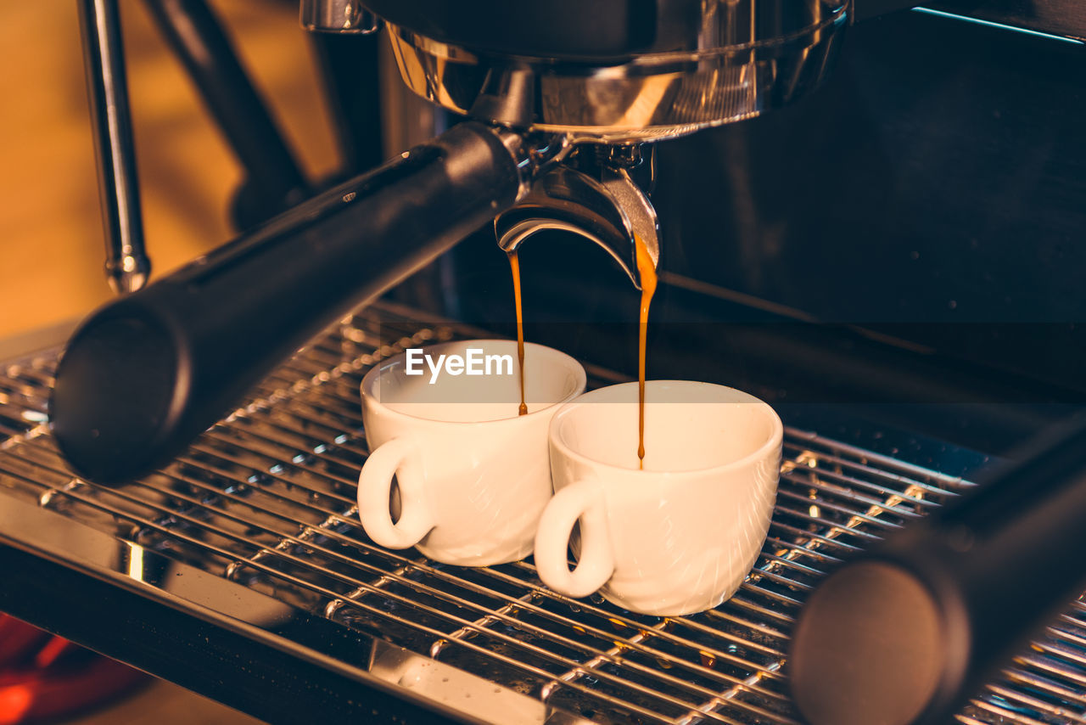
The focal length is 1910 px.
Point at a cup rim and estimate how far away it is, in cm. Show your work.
Position in the image: (689, 473)
Opposite edges: (547, 431), (782, 434)
Span in the image = √((782 - 547)² + (434 - 431)²) = 235 px
True span ≈ 6.8 cm
Depth = focal length × true span / span in the image = 1910 × 6.8 / 235 = 55.3 cm
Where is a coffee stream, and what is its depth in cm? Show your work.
Position in the image: (642, 341)
Opposite edges: (640, 237), (642, 469)
Span in the image = √((642 - 640)² + (469 - 237)²) = 232 px
True span ≈ 6.4 cm
Depth = focal length × true span / span in the image = 1910 × 6.4 / 232 = 52.7 cm
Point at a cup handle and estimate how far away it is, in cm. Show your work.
Position in the image: (561, 533)
Opposite edges: (571, 596), (577, 481)
Span in the image = √((577 - 571)² + (596 - 481)²) = 115 px
True span ≈ 3.2 cm
Depth = focal length × true span / span in the image = 1910 × 3.2 / 115 = 53.1 cm
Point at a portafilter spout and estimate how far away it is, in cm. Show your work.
Position in the image: (585, 214)
Opposite edges: (501, 214), (657, 223)
Span in the image = √((657 - 501)² + (223 - 214)²) = 156 px
True span ≈ 4.3 cm
Depth = focal length × true span / span in the image = 1910 × 4.3 / 156 = 52.6 cm
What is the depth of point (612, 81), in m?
0.48
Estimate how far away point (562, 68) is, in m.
0.48
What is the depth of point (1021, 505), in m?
0.40
